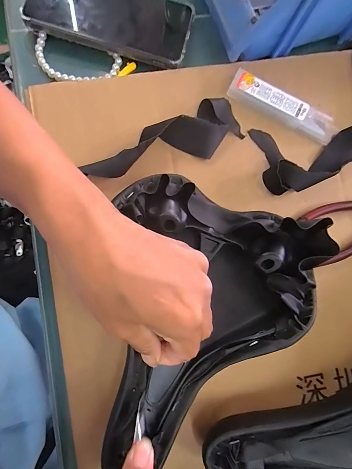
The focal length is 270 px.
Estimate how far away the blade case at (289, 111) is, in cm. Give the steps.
Edges: (232, 81), (336, 134)
Physical span ≈ 11.5 cm
Span in pixels = sqrt((336 - 232)^2 + (134 - 81)^2) = 117 px
Distance from the camera = focal length * physical span / span in pixels = 270 * 11.5 / 117 = 26.5 cm
